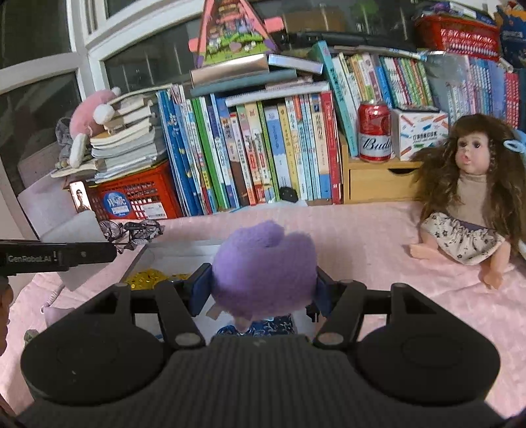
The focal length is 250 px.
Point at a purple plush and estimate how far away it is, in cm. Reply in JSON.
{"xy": [263, 269], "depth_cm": 11.6}
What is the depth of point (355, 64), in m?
0.399
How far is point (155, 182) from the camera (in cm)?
50.7
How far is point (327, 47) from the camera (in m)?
0.389
